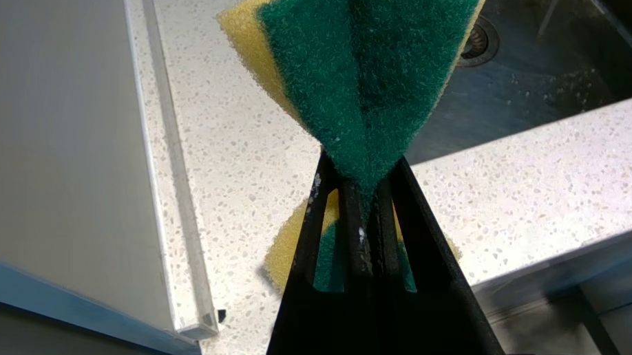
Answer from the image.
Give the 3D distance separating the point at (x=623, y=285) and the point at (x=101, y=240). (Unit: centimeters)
Close to 94.7 cm.
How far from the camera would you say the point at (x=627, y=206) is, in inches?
12.8 in, roughly.
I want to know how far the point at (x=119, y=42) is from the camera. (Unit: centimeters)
Its depth is about 33.1 cm.
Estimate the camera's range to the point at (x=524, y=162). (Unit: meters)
0.346 m or so.
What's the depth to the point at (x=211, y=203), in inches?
Somewhere near 13.8 in.
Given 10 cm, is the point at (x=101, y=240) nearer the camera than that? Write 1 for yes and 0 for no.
0
